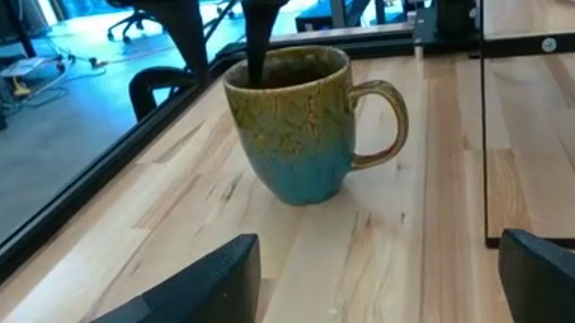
Q1. Is the gripper to the left of the olive-brown mug in the image?
A1. no

Q2. Forward gap along the approach axis between gripper tips and the olive-brown mug? Measure in m.
A2. 0.263 m

